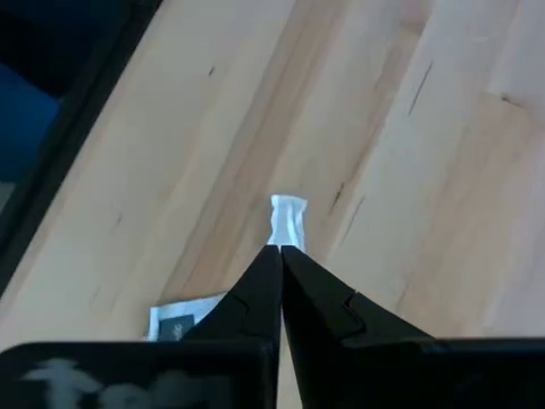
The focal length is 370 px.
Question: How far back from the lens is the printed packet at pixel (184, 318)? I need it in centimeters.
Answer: about 18.1 cm

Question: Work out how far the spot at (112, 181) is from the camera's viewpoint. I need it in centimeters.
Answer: about 18.7 cm

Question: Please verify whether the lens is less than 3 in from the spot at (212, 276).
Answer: no

